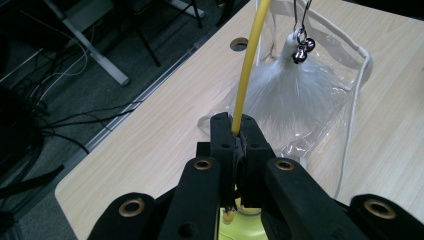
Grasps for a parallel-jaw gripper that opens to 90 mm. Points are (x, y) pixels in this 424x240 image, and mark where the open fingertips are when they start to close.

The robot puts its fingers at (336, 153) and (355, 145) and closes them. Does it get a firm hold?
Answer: No

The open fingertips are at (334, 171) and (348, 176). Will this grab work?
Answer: No

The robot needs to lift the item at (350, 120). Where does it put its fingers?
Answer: [[338, 144], [355, 148]]

